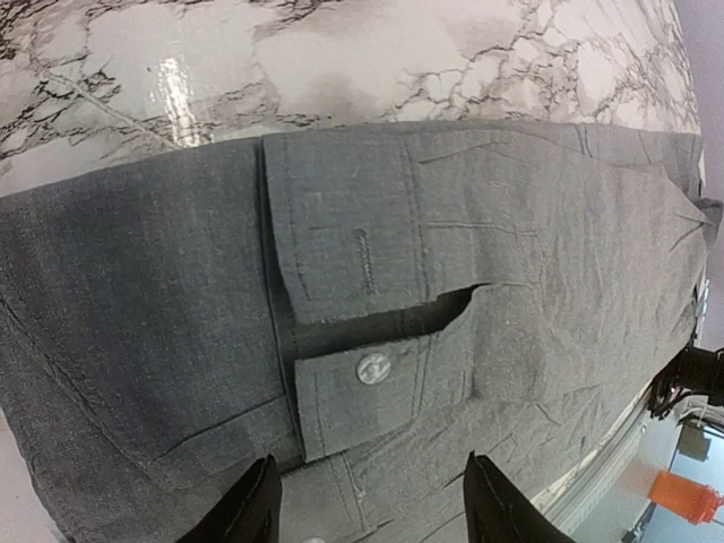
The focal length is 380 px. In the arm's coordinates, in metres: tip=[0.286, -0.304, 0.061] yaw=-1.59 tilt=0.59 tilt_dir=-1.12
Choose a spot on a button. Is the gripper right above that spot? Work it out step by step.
Button: at (373, 370)
Where the gripper would land: (313, 413)
Error right in the picture ≈ 0.023 m
Error up in the picture ≈ 0.013 m
Picture right, in the arm's axes = (cos(yaw), sin(yaw)) = (cos(-1.59), sin(-1.59)) = (-0.019, -1.000)
Picture up, in the arm's axes = (-sin(yaw), cos(yaw)) = (1.000, -0.019)
Move = error right × picture right + error up × picture up = 0.023 × (-0.019, -1.000) + 0.013 × (1.000, -0.019) = (0.013, -0.023) m
New position = tip + move = (0.286, -0.304) + (0.013, -0.023) = (0.299, -0.327) m
Length of the move = √(0.013² + (-0.023)²) = 0.026 m
Lined up (within 0.02 m)? 0.026 ≥ 0.02, so no
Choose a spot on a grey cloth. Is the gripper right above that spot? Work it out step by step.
Grey cloth: at (518, 260)
Where the gripper would land: (313, 413)
Error right in the picture ≈ 0.101 m
Error up in the picture ≈ 0.047 m
Picture right, in the arm's axes = (cos(yaw), sin(yaw)) = (cos(-1.59), sin(-1.59)) = (-0.019, -1.000)
Picture up, in the arm's axes = (-sin(yaw), cos(yaw)) = (1.000, -0.019)
Move = error right × picture right + error up × picture up = 0.101 × (-0.019, -1.000) + 0.047 × (1.000, -0.019) = (0.045, -0.102) m
New position = tip + move = (0.286, -0.304) + (0.045, -0.102) = (0.331, -0.406) m
Length of the move = √(0.045² + (-0.102)²) = 0.111 m
Lined up (within 0.02 m)? 0.111 ≥ 0.02, so no
